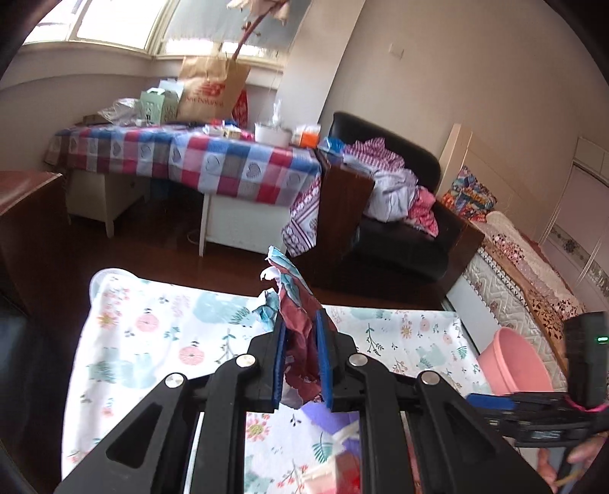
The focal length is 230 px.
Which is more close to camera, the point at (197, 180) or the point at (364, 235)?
the point at (197, 180)

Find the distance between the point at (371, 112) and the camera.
around 124.6 cm

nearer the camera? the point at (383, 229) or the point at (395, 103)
the point at (383, 229)

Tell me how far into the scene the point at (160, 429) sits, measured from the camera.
around 4.0 cm

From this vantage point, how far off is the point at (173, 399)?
around 5.2 cm

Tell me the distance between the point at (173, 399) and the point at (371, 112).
around 161.1 cm

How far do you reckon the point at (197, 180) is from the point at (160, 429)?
around 86.4 cm

